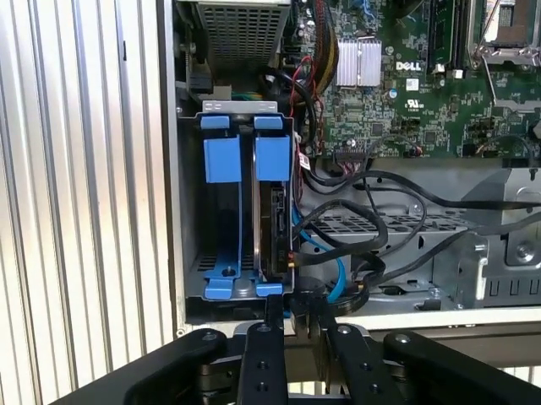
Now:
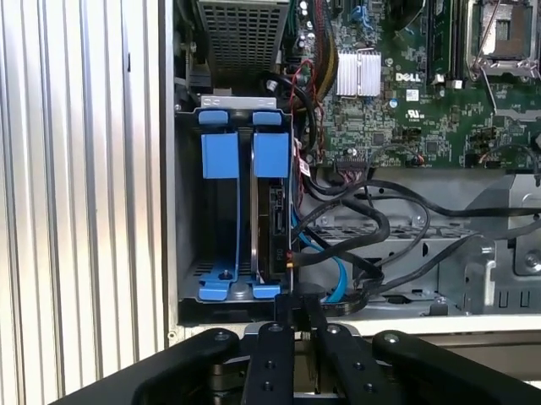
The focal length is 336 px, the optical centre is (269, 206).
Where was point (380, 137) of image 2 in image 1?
[379, 128]
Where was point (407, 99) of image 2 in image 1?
[407, 88]
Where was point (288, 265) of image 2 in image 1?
[290, 265]
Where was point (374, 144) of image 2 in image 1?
[373, 135]
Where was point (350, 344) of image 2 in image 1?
on the gripper
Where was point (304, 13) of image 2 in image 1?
[304, 1]
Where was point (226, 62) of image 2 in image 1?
[225, 56]
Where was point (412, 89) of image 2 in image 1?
[412, 79]
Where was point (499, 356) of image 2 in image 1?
[487, 346]
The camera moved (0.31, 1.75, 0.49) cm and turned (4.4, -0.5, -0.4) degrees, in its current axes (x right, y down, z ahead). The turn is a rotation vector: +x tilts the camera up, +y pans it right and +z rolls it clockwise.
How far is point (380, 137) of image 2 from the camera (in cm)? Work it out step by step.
Same point in image 1: (379, 128)
Lens distortion: small
With the camera's turn undone = (379, 128) rotated by (-4.4, 0.5, 0.4) degrees = (381, 155)
Shift in y = 155 - 137 = 18 px
Pixels from centre = 155 - 206 = -51 px
Depth = (focal length * move down - pixels from centre * move ahead) / shift = (336 * 1.75 - (-51) * 0.49) / 18 = (588 - (-24.99)) / 18 = 612.99 / 18 = 34.1 cm
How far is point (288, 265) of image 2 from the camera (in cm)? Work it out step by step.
Same point in image 1: (290, 265)
Lens distortion: small
With the camera's turn undone = (290, 265) rotated by (-4.4, 0.5, 0.4) degrees = (293, 292)
Shift in y = 292 - 265 = 27 px
Pixels from centre = 292 - 206 = 86 px
Depth = (focal length * move down - pixels from centre * move ahead) / shift = (336 * 1.75 - 86 * 0.49) / 27 = (588 - 42.14) / 27 = 545.86 / 27 = 20.2 cm
